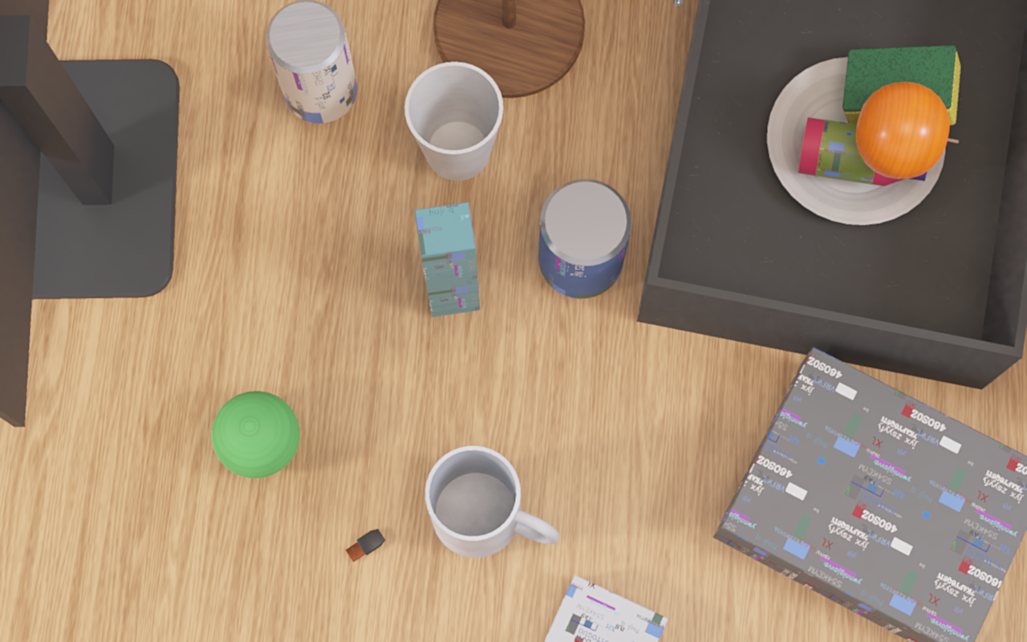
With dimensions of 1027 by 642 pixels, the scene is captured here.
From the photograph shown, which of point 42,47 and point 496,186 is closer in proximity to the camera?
point 42,47

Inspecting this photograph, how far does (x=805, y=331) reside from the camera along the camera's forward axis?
1395 millimetres

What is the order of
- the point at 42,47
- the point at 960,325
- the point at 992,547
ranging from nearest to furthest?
the point at 42,47, the point at 992,547, the point at 960,325

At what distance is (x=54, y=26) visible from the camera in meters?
1.540

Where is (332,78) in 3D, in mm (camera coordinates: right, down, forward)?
(-152, -204, 1430)

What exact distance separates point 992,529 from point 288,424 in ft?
1.880

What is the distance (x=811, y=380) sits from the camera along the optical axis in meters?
1.394

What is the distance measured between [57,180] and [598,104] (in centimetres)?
48.2

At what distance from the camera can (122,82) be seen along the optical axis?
151.6cm

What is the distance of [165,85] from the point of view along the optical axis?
1515mm

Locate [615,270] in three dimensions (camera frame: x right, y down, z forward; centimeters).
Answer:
(8.6, -4.3, 142.7)

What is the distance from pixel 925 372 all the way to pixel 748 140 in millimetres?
257

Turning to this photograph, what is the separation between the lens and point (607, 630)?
1.375 meters

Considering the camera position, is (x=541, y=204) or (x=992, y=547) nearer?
(x=992, y=547)

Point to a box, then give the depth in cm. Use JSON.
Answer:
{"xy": [448, 258], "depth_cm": 131.1}

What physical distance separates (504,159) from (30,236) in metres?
0.417

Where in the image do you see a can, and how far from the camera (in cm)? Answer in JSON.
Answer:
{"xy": [583, 237], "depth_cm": 137.5}

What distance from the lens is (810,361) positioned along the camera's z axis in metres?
1.398

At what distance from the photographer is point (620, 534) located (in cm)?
142.5
